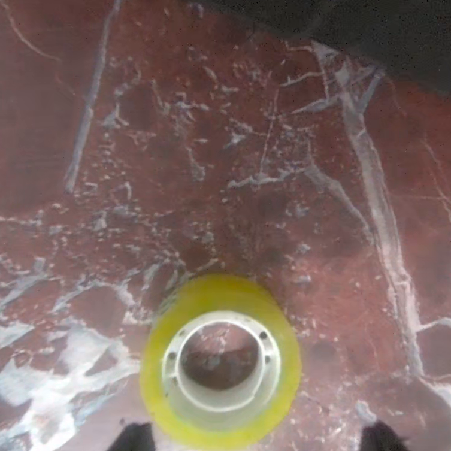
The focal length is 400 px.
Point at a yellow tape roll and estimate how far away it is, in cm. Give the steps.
Pixel: (218, 420)
Endpoints: (148, 342), (297, 386)
Span in pixels = √((297 - 148)² + (386 - 342)²) = 155 px
Real span ≈ 4.8 cm
Depth = focal length × real span / span in pixels = 400 × 4.8 / 155 = 12.4 cm
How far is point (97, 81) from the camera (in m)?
0.126
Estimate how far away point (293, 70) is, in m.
0.134
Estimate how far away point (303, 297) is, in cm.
14.2
